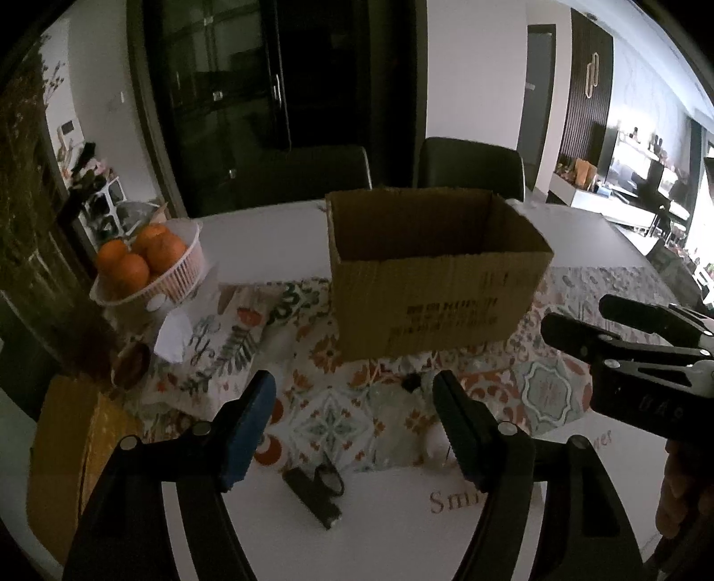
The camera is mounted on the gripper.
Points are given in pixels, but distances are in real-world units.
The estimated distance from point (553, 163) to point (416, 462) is 3083 mm.
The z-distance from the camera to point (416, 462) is 242 mm.
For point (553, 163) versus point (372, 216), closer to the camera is point (372, 216).
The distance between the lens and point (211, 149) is 1267 mm.
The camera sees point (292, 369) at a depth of 327 mm.
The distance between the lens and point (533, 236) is 261 mm.
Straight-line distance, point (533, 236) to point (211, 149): 1668 mm.
